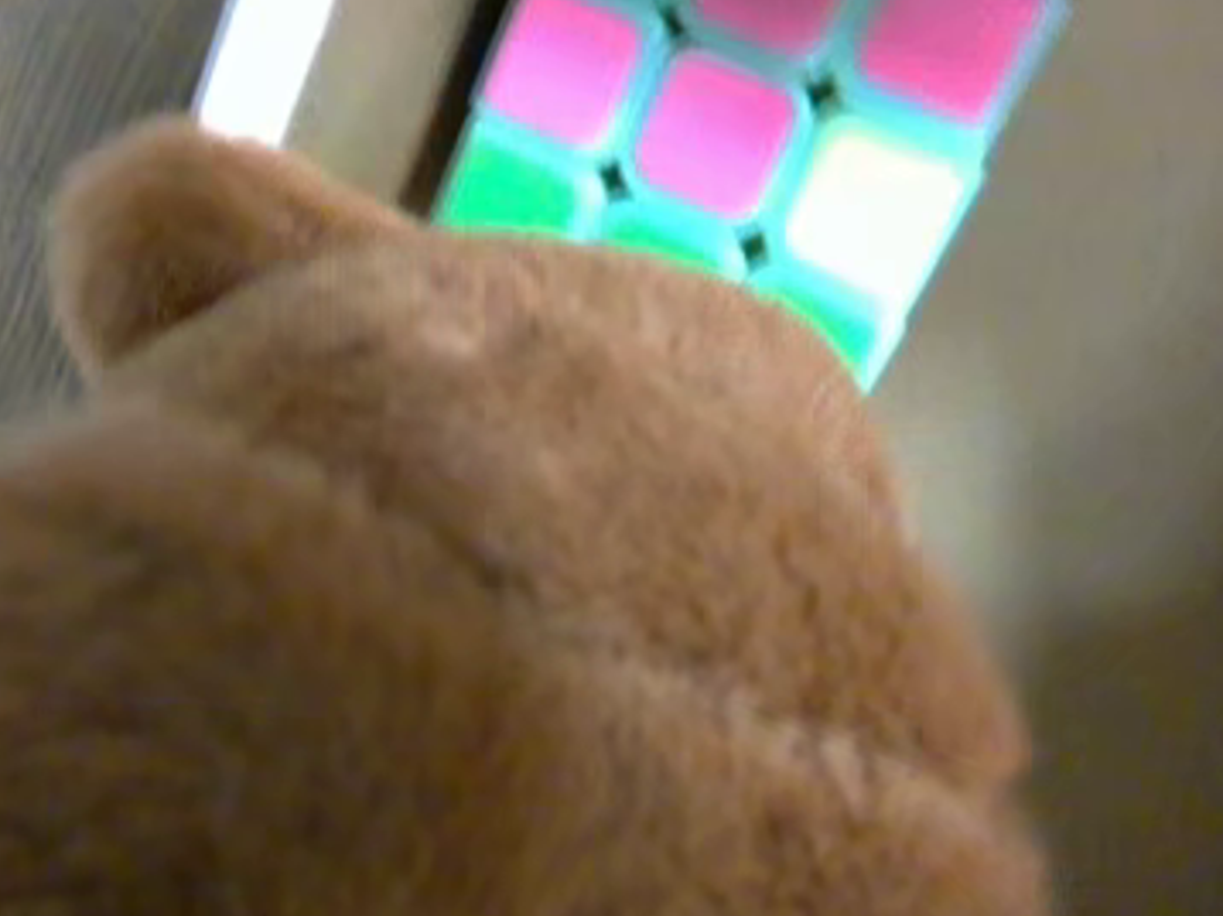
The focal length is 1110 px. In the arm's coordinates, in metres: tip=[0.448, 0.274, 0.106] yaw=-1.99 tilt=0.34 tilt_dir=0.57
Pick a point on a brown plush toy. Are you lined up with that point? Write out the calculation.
Brown plush toy: pixel (411, 705)
Spot straight below the gripper: (657, 479)
Offset right in the image ≈ 0.003 m
Offset up in the image ≈ 0.024 m, ignoring height (the point only appears below the landing spot because of the viewpoint)
Image right, in the arm's axes = (cos(yaw), sin(yaw)) = (cos(-1.99), sin(-1.99)) = (-0.407, -0.913)
Image up, in the arm's axes = (-sin(yaw), cos(yaw)) = (0.913, -0.407)
Move = offset right × image right + offset up × image up = 0.003 × (-0.407, -0.913) + 0.024 × (0.913, -0.407) = (0.021, -0.013) m
Goal = tip + move = (0.448, 0.274) + (0.021, -0.013) = (0.469, 0.261) m
Length of the move = √(0.021² + (-0.013)²) = 0.025 m
Lined up (within 0.02 m)? 0.025 ≥ 0.02, so no
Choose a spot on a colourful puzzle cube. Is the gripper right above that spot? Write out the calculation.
Colourful puzzle cube: pixel (770, 46)
Spot straight below the gripper: (657, 479)
Offset right in the image ≈ 0.018 m
Offset up in the image ≈ 0.069 m
Image right, in the arm's axes = (cos(yaw), sin(yaw)) = (cos(-1.99), sin(-1.99)) = (-0.407, -0.913)
Image up, in the arm's axes = (-sin(yaw), cos(yaw)) = (0.913, -0.407)
Move = offset right × image right + offset up × image up = 0.018 × (-0.407, -0.913) + 0.069 × (0.913, -0.407) = (0.056, -0.045) m
Goal = tip + move = (0.448, 0.274) + (0.056, -0.045) = (0.504, 0.229) m
Length of the move = √(0.056² + (-0.045)²) = 0.072 m
Lined up (within 0.02 m)? 0.072 ≥ 0.02, so no
